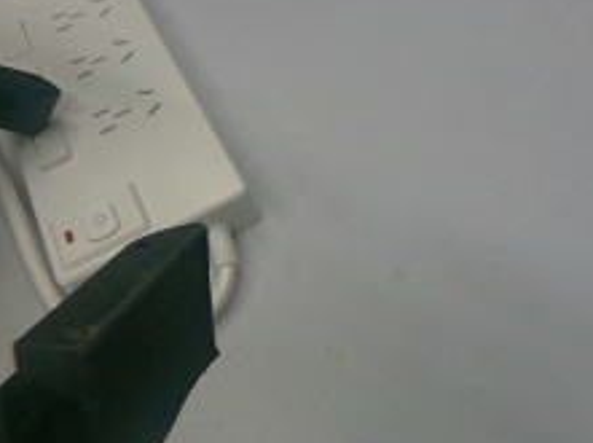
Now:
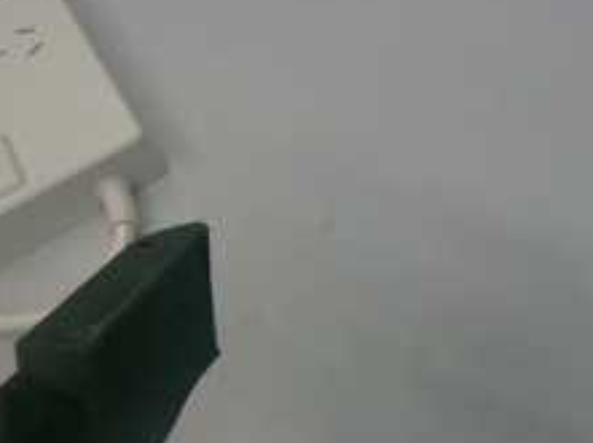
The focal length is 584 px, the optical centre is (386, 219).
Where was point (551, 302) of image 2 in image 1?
[590, 354]
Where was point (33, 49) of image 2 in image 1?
[153, 109]
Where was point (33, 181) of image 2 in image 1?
[156, 225]
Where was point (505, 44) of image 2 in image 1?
[556, 123]
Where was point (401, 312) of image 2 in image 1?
[461, 356]
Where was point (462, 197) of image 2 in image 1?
[515, 258]
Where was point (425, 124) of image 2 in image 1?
[484, 192]
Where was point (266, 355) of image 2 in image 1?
[346, 385]
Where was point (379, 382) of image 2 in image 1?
[441, 414]
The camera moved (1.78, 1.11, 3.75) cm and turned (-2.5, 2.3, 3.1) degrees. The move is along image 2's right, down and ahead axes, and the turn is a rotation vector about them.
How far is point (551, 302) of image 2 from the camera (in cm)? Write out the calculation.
Same point in image 1: (590, 354)
Lens distortion: small
Without the rotation = (590, 354) rotated by (2.5, -2.3, -3.1) degrees = (569, 316)
Disparity in x = 569 - 551 = 18 px
Pixels from centre = 569 - 386 = 183 px
Depth = (focal length · move right - pixels from centre · move ahead) / disparity = (584 · 1.78 - 183 · 3.75) / 18 = (1039.52 - 686.25) / 18 = 353.27 / 18 = 19.6 cm
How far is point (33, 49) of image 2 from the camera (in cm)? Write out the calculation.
Same point in image 1: (153, 109)
Lens distortion: small
Without the rotation = (153, 109) rotated by (2.5, -2.3, -3.1) degrees = (117, 94)
Disparity in x = 117 - 33 = 84 px
Pixels from centre = 117 - 386 = -269 px
Depth = (focal length · move right - pixels from centre · move ahead) / disparity = (584 · 1.78 - (-269) · 3.75) / 84 = (1039.52 - (-1008.75)) / 84 = 2048.27 / 84 = 24.4 cm
